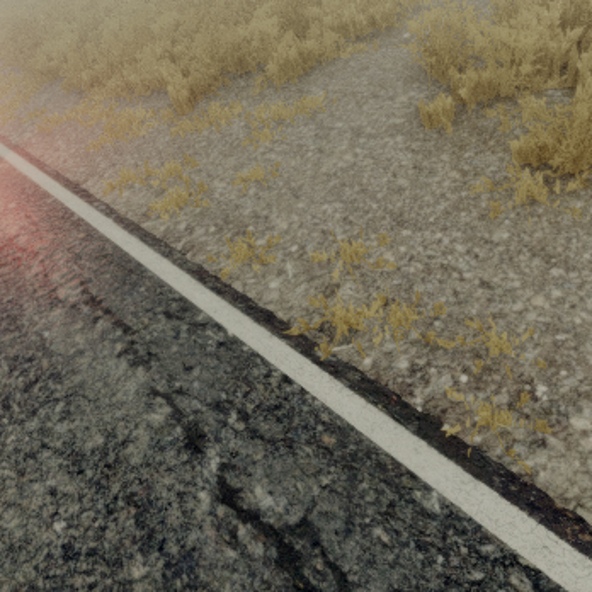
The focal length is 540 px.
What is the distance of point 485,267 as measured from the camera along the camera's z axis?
3858 mm

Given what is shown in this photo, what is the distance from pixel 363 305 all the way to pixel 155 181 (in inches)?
117

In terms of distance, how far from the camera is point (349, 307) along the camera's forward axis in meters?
3.63

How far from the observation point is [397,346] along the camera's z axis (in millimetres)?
3532

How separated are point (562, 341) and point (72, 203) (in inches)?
185

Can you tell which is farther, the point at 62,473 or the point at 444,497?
the point at 62,473

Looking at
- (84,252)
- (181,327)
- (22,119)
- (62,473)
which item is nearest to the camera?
(62,473)

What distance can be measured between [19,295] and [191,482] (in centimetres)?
267

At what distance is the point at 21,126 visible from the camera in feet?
26.8

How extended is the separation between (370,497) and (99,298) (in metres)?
2.63

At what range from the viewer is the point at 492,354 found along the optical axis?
340cm

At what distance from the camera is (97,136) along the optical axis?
23.1 ft

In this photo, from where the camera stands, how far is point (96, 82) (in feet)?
27.3

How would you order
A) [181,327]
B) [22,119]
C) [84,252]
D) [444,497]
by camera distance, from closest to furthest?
[444,497], [181,327], [84,252], [22,119]

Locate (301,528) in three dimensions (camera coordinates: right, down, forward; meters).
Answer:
(0.00, 1.09, 2.81)

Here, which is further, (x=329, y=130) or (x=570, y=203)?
(x=329, y=130)

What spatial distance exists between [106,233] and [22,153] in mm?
3276

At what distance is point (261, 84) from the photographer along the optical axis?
6700 millimetres

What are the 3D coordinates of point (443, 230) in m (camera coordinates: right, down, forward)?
(1.03, -0.50, 4.18)

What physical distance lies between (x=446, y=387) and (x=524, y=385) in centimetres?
41

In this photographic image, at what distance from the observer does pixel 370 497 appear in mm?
2865

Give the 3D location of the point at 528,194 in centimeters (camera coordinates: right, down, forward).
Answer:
(160, -75, 414)

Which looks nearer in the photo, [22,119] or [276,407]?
[276,407]
